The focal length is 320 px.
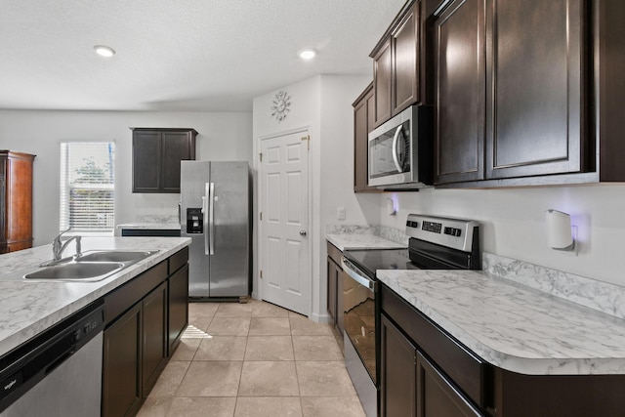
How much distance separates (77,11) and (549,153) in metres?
3.01

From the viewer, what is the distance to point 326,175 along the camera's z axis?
3.35m

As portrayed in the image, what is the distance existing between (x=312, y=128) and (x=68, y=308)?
8.95ft

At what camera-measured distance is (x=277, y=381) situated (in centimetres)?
224

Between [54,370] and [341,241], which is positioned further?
[341,241]

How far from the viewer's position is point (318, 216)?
3.36m

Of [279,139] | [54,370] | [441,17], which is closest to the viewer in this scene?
[54,370]

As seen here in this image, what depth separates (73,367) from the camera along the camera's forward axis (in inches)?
45.6

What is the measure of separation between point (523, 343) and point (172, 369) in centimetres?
241

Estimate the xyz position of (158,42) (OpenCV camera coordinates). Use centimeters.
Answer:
(-132, -142, 271)

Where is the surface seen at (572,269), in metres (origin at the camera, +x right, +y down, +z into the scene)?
(0.98, 0.23, 1.19)

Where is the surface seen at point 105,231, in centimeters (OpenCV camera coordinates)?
(-314, 36, 482)

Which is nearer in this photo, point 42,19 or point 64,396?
point 64,396

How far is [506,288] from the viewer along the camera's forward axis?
1.35 meters

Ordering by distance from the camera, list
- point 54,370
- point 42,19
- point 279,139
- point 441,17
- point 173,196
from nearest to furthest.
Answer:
point 54,370 → point 441,17 → point 42,19 → point 279,139 → point 173,196

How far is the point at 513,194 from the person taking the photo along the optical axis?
4.93ft

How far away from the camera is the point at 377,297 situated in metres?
1.67

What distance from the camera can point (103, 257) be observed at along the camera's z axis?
2.15 meters

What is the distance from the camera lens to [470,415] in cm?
88

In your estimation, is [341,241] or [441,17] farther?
[341,241]

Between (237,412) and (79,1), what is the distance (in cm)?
288

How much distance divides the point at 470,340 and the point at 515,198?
0.91 metres

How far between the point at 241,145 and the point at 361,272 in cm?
361
